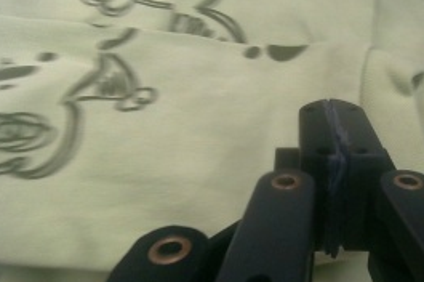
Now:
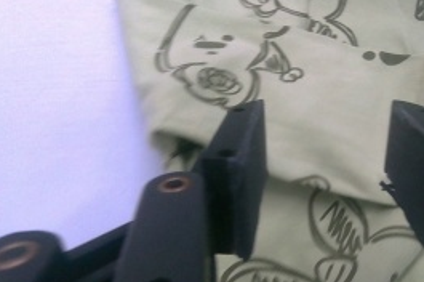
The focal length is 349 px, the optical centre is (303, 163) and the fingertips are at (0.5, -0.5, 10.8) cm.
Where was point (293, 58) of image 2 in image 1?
[143, 73]
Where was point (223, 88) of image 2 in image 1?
[16, 143]
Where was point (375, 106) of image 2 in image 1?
[260, 122]
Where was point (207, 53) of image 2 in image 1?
out of view
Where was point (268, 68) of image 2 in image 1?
[99, 94]
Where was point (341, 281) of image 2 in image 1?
out of view
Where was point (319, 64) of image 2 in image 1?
[179, 77]
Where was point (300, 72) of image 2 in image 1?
[150, 93]
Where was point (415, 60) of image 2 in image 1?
[315, 49]
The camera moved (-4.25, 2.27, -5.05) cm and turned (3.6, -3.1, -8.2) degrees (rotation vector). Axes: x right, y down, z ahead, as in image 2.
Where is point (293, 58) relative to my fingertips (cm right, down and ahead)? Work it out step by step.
Match in image 1: (143, 73)
Lens distortion: small
Without the rotation = (143, 73) rotated by (-3.6, 3.1, 8.2) degrees = (180, 78)
Shift in x = 180 - 293 = -113 px
Pixels from centre = 180 - 303 = -123 px
Depth = (focal length * move right - pixels from centre * move ahead) / shift = (349 * (-4.25) - (-123) * (-5.05)) / (-113) = (-1483.25 - 621.15) / (-113) = -2104.4 / (-113) = 18.6 cm
Right of the camera = (x - centre x) * depth / focal length = (293 - 303) * 18.6 / 349 = -0.5 cm
Down from the camera = (y - centre y) * depth / focal length = (58 - 163) * 18.6 / 349 = -5.6 cm
Offset = (right, down, depth) - fingertips = (-0.5, -5.6, 18.6) - (0.5, -0.5, 10.8) = (-1.0, -5.1, 7.8) cm
Between the fingers? no
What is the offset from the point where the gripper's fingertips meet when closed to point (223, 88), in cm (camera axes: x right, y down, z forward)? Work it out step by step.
Match in image 1: (16, 143)
Lens distortion: small
Without the rotation = (16, 143) rotated by (-3.6, 3.1, 8.2) degrees = (52, 128)
Shift in x = 52 - 223 = -171 px
Pixels from centre = 52 - 303 = -251 px
Depth = (focal length * move right - pixels from centre * move ahead) / shift = (349 * (-4.25) - (-251) * (-5.05)) / (-171) = (-1483.25 - 1267.55) / (-171) = -2750.8 / (-171) = 16.1 cm
Right of the camera = (x - centre x) * depth / focal length = (223 - 303) * 16.1 / 349 = -3.7 cm
Down from the camera = (y - centre y) * depth / focal length = (88 - 163) * 16.1 / 349 = -3.5 cm
Offset = (right, down, depth) - fingertips = (-3.7, -3.5, 16.1) - (0.5, -0.5, 10.8) = (-4.2, -3.0, 5.3) cm
Between the fingers? no
